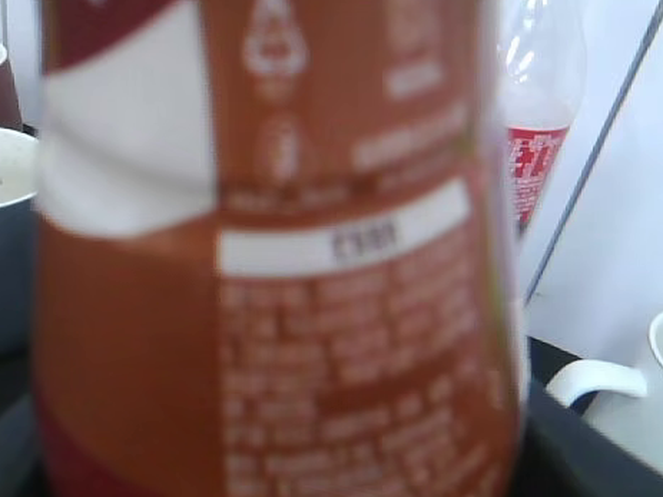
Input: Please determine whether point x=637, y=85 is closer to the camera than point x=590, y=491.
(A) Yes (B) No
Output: (B)
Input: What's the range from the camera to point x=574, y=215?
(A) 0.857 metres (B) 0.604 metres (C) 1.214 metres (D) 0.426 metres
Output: (D)
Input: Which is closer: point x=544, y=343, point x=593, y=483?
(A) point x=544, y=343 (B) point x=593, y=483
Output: (B)
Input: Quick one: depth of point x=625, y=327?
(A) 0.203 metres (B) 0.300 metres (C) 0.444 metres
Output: (C)
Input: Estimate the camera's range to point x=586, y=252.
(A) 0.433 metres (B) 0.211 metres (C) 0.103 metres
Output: (A)
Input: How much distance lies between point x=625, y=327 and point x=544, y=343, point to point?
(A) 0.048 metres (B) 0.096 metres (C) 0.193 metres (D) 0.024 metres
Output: (A)
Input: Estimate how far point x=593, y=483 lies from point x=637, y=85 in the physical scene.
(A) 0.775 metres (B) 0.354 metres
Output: (B)
